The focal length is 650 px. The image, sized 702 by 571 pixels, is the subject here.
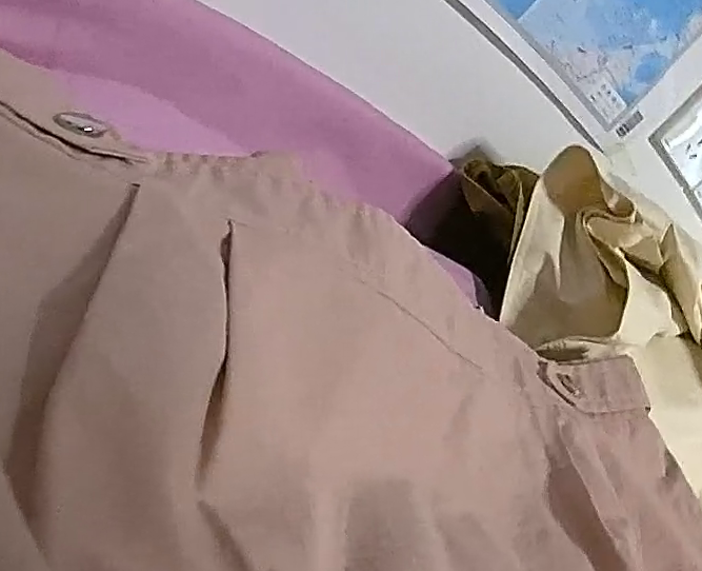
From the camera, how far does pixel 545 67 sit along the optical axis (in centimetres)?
44.4

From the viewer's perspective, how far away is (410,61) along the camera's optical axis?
0.418m

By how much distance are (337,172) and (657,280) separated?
24.2cm

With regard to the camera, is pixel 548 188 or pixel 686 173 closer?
pixel 548 188

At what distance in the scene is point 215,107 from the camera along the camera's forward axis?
0.368 meters

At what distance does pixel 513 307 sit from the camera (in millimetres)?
406

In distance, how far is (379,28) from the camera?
39.5 cm

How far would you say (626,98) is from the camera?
0.477 m

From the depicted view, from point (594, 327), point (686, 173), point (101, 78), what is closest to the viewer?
point (101, 78)

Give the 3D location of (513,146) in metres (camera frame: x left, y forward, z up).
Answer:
(-0.128, 0.488, 0.110)

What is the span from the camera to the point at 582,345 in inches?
14.68

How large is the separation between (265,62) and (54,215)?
0.868 feet

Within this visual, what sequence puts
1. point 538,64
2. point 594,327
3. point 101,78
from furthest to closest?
point 538,64
point 594,327
point 101,78

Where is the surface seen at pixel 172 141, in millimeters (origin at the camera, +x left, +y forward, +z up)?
(84, 308, 73)

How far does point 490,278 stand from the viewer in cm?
43.8

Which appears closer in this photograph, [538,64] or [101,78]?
[101,78]

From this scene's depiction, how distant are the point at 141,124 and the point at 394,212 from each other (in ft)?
0.684

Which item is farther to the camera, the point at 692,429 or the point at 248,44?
the point at 692,429

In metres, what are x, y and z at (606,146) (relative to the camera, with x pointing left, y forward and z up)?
(-0.217, 0.509, 0.124)

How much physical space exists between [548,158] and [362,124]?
0.564 feet

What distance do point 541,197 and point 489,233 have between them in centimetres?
4.6

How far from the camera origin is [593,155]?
1.396 feet

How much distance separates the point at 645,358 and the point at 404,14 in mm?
268
